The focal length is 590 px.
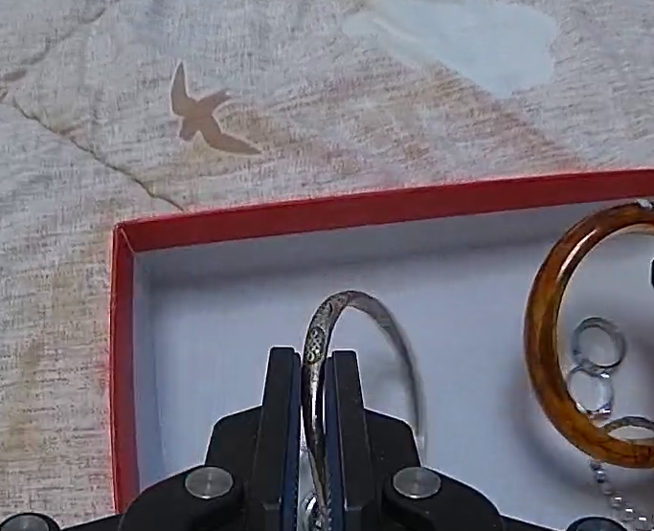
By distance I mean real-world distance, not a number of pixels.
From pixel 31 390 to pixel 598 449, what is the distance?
17.4 cm

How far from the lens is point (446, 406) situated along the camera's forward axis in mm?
180

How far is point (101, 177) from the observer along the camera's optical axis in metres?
0.21

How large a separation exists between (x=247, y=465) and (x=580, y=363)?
5.61 inches

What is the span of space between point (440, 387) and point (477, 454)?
25mm

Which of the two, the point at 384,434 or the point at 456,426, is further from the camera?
the point at 456,426

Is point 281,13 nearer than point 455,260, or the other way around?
point 455,260

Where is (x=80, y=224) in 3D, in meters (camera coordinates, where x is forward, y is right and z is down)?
(0.199, -0.089, -0.014)

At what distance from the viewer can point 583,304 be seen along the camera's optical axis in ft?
0.65

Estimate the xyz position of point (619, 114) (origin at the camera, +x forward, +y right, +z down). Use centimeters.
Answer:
(23.8, 13.3, -6.6)

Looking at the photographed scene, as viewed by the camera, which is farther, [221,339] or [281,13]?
[281,13]

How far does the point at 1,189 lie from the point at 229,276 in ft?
0.34

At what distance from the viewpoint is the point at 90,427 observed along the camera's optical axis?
166mm

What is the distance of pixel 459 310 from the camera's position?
7.65 inches

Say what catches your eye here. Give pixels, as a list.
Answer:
- amber bangle (546, 329)
- thin silver bangle (370, 319)

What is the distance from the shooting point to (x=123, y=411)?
0.14 m

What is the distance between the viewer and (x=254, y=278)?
192 mm

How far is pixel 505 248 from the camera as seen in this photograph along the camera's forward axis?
0.664 feet
